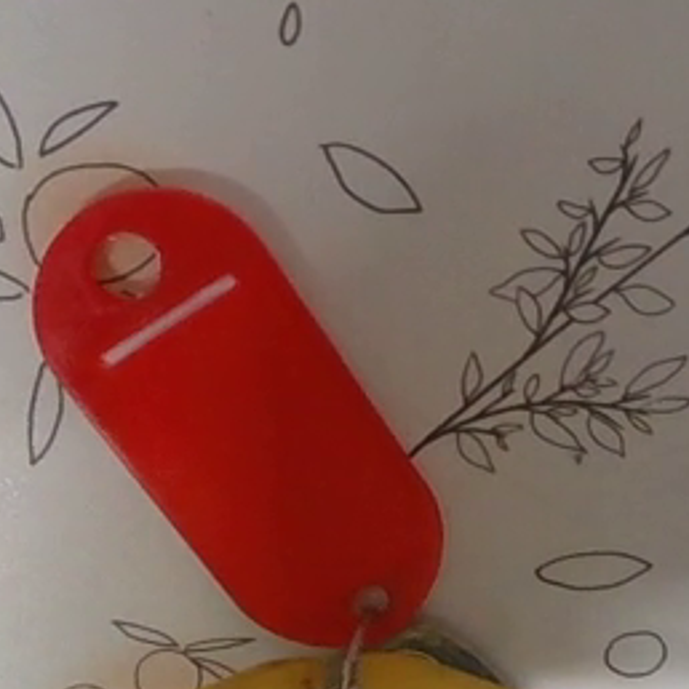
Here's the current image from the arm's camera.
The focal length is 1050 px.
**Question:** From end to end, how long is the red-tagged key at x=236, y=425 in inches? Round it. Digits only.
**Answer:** 2

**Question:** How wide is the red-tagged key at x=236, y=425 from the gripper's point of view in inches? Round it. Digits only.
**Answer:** 1

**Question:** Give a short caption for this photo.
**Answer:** Red key tag on a leaf-patterned surface

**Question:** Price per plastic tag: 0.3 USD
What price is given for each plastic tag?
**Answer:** 0.3 USD

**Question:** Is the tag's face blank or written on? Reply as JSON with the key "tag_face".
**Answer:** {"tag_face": "blank"}

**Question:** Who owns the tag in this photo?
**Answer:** Can't tell from the photo.

